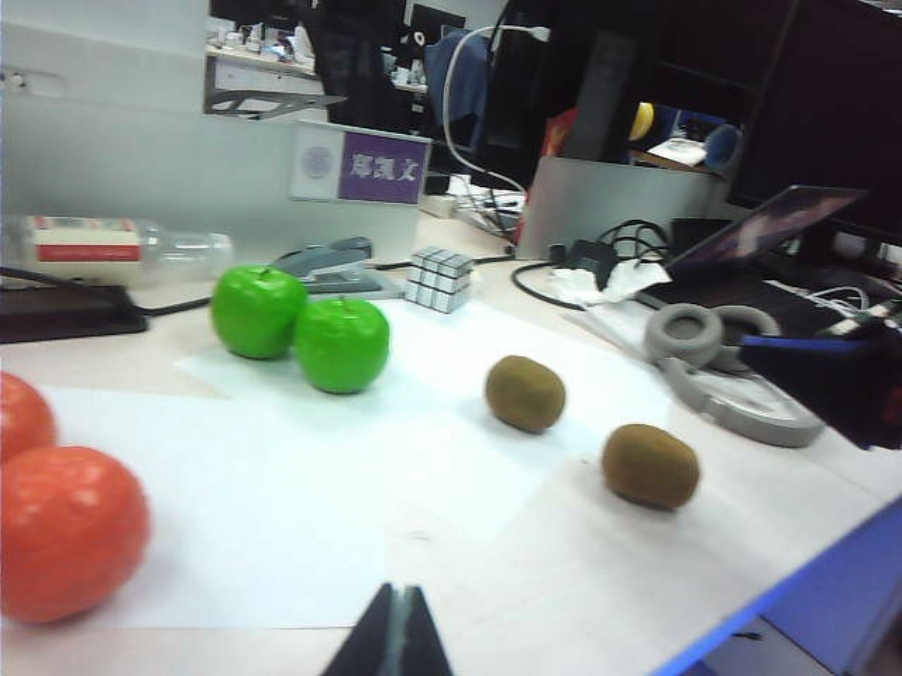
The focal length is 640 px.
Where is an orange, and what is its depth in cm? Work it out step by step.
Pixel: (64, 530)
Edges: (74, 614), (78, 446)
Apparent span = √((78 − 74)² + (614 − 446)²) = 168 px
True span ≈ 7.2 cm
Depth = focal length × true span / apparent span = 640 × 7.2 / 168 = 27.4 cm
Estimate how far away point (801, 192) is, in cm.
82.6
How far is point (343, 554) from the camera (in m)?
0.369
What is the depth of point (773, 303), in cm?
101.3
